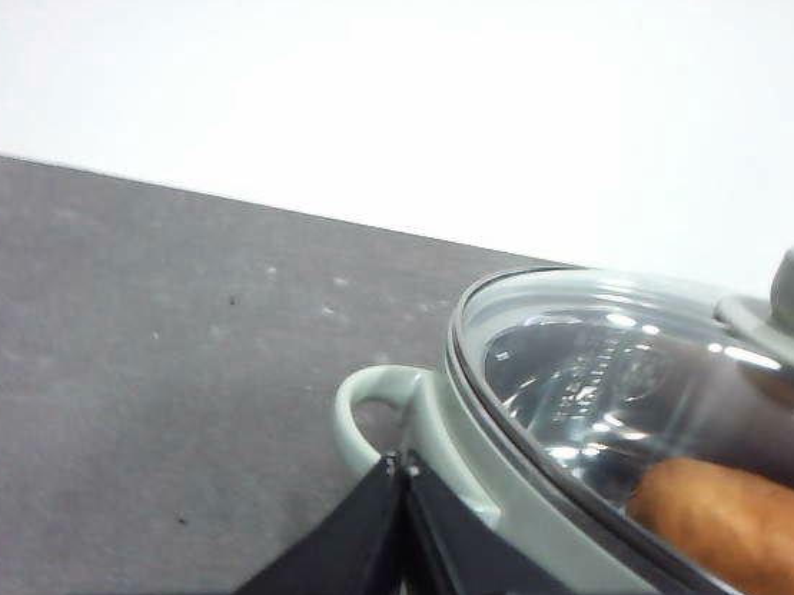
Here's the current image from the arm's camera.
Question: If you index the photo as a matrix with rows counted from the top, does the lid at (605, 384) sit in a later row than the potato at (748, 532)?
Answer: no

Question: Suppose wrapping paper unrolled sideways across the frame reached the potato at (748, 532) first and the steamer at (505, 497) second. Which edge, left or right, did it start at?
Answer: right

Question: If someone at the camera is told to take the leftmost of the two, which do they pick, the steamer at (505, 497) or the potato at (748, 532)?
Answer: the steamer

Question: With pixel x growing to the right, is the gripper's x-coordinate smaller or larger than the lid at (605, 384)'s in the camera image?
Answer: smaller

